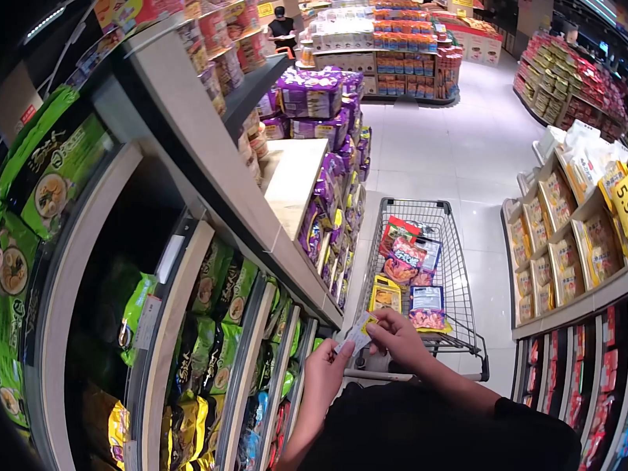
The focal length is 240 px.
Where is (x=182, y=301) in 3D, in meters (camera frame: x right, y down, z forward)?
(-0.225, 0.110, 0.354)

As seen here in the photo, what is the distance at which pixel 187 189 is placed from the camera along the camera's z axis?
39.3 cm

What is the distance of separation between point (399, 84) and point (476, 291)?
2.371 meters

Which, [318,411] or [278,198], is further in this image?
[278,198]

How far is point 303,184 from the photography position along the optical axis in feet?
2.521

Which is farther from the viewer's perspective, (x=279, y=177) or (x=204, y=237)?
(x=279, y=177)

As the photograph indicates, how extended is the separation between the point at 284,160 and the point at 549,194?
1.508m

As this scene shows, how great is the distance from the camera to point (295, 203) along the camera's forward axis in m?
0.737

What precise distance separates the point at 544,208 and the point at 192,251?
1.733 metres

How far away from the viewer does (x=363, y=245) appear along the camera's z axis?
1.790 m

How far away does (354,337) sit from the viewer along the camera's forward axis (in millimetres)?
440

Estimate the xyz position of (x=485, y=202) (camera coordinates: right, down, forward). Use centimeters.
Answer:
(142.4, -28.1, 163.3)

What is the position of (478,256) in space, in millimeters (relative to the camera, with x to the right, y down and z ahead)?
(1384, 174, 1697)

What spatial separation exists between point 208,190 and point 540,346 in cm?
185.0

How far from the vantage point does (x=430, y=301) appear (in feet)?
3.379

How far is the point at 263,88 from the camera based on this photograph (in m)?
0.486

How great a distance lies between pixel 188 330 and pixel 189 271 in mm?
123

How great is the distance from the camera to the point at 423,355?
375 millimetres

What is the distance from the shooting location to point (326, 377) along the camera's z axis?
15.09 inches

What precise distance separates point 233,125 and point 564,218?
154.9cm
